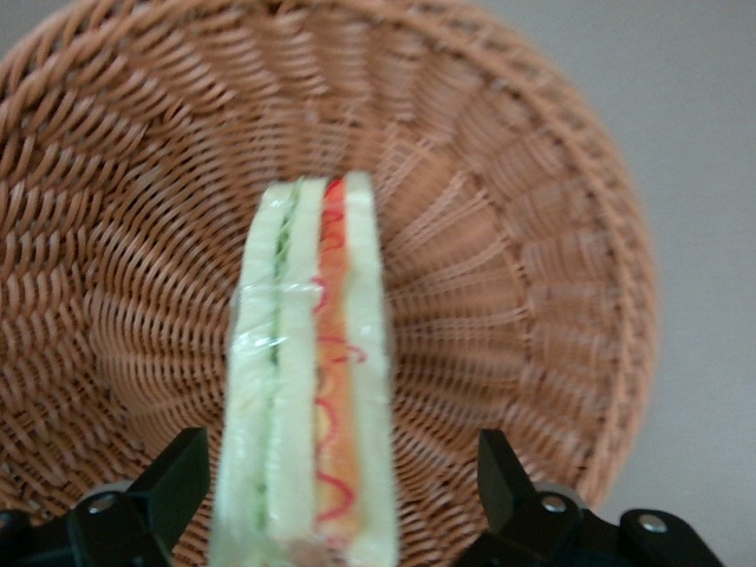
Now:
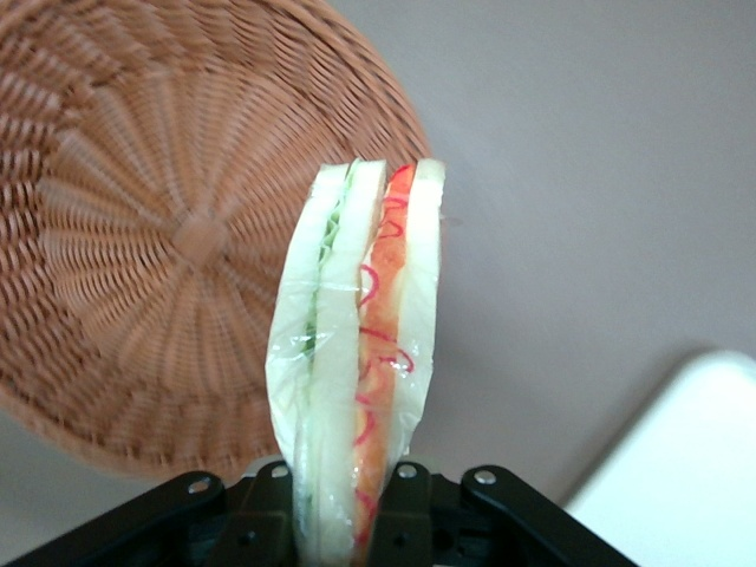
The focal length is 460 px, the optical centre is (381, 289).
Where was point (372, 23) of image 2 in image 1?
[574, 94]
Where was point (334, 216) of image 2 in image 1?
moved
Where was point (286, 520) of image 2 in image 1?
on the gripper
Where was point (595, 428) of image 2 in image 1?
out of view
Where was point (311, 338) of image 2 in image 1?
moved
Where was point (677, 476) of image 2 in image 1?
out of view
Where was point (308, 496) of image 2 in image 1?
moved
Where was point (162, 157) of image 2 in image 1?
hidden
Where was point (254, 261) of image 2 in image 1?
hidden
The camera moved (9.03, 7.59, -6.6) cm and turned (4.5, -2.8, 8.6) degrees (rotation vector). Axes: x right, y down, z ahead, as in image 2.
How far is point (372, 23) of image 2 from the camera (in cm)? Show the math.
In image 1: (574, 94)
Lens distortion: small
Without the rotation = (574, 94) rotated by (-4.5, 2.8, -8.6) degrees = (566, 104)
Shift in x = 566 - 372 = 194 px
Pixels from centre = 566 - 381 = 185 px
Depth = (focal length · move right - pixels from centre · move ahead) / shift = (460 · 9.03 - 185 · (-6.6)) / 194 = (4153.8 - (-1221)) / 194 = 5374.8 / 194 = 27.7 cm
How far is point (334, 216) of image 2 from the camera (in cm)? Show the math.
In image 1: it moved, so can't triangulate
Depth by eye ≈ 14.3 cm
